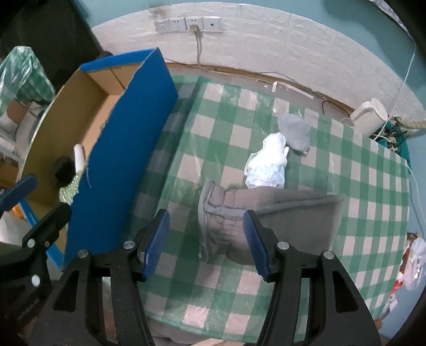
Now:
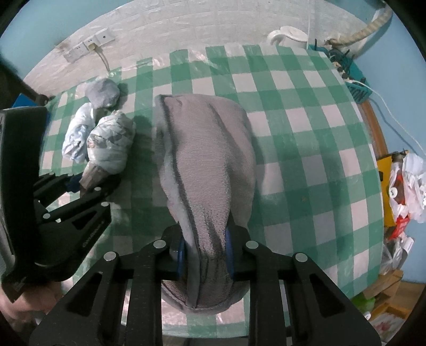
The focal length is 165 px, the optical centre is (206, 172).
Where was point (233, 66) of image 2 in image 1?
[371, 160]
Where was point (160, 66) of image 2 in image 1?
[336, 133]
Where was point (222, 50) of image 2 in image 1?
[369, 143]
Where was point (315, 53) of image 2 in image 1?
[403, 161]
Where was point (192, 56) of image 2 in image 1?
[355, 138]
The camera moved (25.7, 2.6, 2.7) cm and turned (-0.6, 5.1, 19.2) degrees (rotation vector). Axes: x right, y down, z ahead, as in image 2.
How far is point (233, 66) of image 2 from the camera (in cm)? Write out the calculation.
Same point in image 1: (371, 160)
Lens distortion: too large to triangulate
Estimated depth ≈ 21.1 cm
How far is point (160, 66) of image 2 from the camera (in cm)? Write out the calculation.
Same point in image 1: (336, 133)
Lens distortion: too large to triangulate
Estimated depth ≈ 21.9 cm
